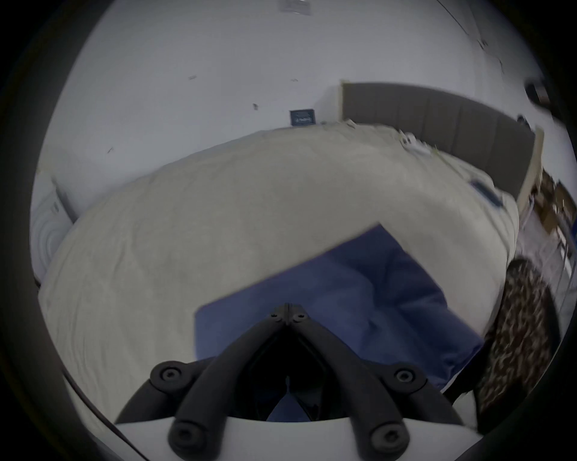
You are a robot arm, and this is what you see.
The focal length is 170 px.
| distance from camera to point column 235, row 275 | 20.0 cm. |
| point column 143, row 207 camera depth | 36.1 cm. |
| true distance point column 347, row 305 to point column 348, row 316 | 1.2 cm. |
| closer one (point column 347, row 305, point column 340, row 230) | Point column 347, row 305. |
| Euclidean distance point column 235, row 275 to point column 346, row 189 | 26.1 cm. |
| estimated depth of point column 346, row 189 | 32.3 cm. |
| point column 348, row 316 vs point column 329, row 276 nearer | Point column 348, row 316. |
